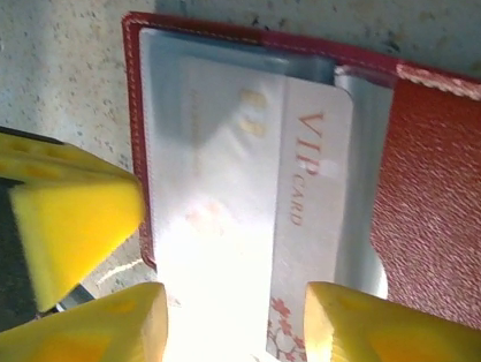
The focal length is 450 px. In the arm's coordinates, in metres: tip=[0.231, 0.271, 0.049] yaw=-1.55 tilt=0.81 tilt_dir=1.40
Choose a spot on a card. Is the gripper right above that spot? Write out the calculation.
Card: pixel (256, 202)
Spot straight below the gripper: (319, 249)
Gap right in the image ≈ -0.019 m
Gap up in the image ≈ 0.008 m
Image right, in the arm's axes = (cos(yaw), sin(yaw)) = (cos(-1.55), sin(-1.55)) = (0.021, -1.000)
Image up, in the arm's axes = (-sin(yaw), cos(yaw)) = (1.000, 0.021)
Move = gap right × image right + gap up × image up = -0.019 × (0.021, -1.000) + 0.008 × (1.000, 0.021) = (0.008, 0.019) m
Target = tip + move = (0.231, 0.271) + (0.008, 0.019) = (0.239, 0.290) m
Length of the move = √(0.008² + 0.019²) = 0.021 m
Lined up (within 0.02 m)? 0.021 ≥ 0.02, so no
